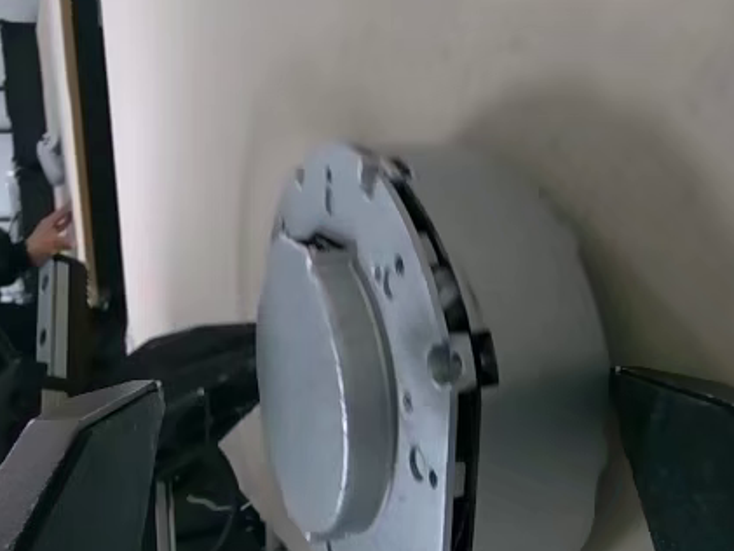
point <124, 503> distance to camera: 82 millimeters
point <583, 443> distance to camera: 100 millimeters
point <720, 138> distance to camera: 107 millimeters
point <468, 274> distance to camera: 94 millimeters
